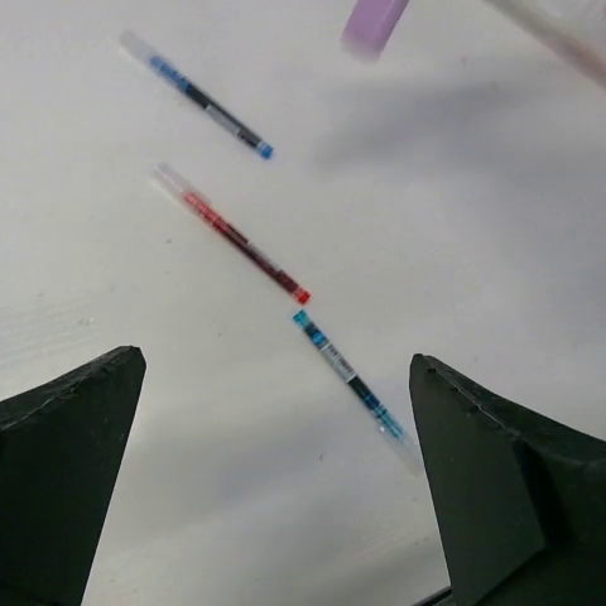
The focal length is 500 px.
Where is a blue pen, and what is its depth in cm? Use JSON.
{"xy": [134, 44], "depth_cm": 36.8}
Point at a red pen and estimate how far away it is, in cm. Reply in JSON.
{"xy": [168, 177], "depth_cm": 34.8}
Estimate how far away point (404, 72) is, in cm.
43.3
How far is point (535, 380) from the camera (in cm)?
38.7
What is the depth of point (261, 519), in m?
0.306
